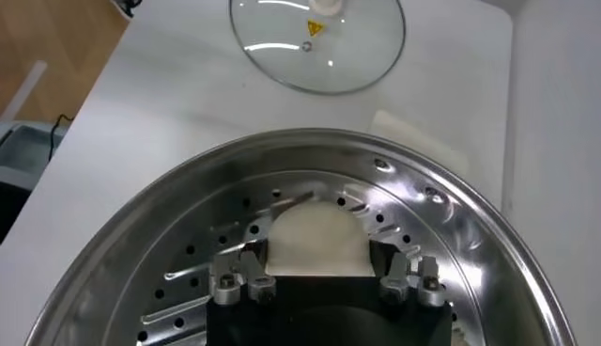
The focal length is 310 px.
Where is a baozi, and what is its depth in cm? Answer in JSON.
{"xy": [317, 237], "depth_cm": 23.1}
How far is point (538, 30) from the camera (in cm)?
46.0
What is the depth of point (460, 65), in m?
0.504
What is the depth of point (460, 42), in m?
0.518
